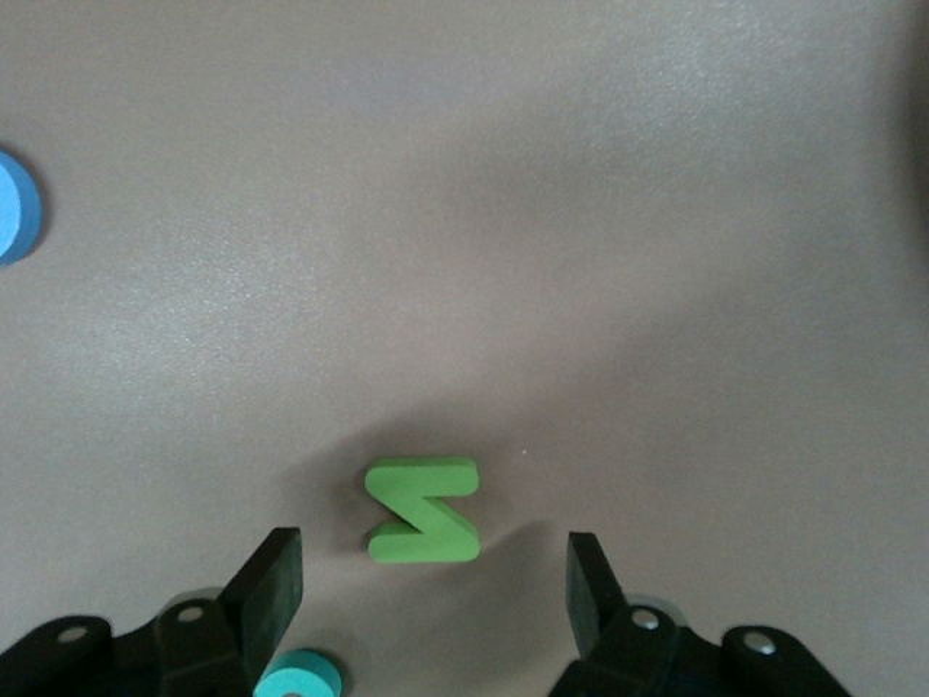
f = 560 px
In the left-right direction, how far is the bright green foam letter from the fingers?

left by 0.7 centimetres

in gripper frame, up/down to the bright green foam letter?
A. down by 2.6 centimetres B. up by 2.6 centimetres

B

depth of the bright green foam letter
A. 7.7 centimetres B. 11.0 centimetres C. 15.7 centimetres

C

